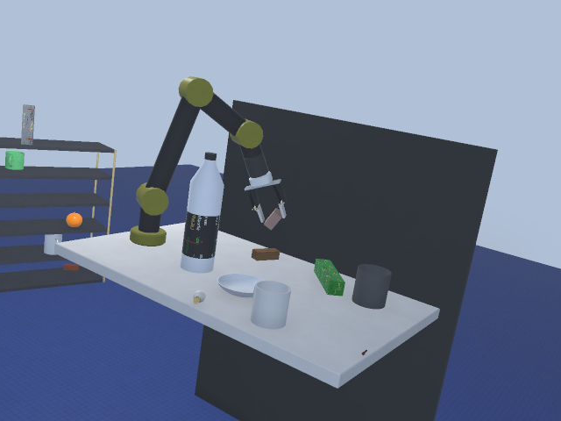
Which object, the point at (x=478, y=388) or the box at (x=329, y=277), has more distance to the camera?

The point at (x=478, y=388).

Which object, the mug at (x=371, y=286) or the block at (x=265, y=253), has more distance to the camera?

The block.

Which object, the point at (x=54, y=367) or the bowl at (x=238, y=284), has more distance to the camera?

The point at (x=54, y=367).

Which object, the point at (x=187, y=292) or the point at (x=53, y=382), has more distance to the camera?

The point at (x=53, y=382).

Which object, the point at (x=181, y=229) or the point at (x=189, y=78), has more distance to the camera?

The point at (x=181, y=229).

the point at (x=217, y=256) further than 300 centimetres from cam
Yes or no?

No.

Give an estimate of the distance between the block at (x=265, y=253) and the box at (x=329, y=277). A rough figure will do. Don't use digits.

Twenty-six centimetres.

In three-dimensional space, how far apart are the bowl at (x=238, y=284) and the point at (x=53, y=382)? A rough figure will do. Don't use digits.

One hundred nineteen centimetres.

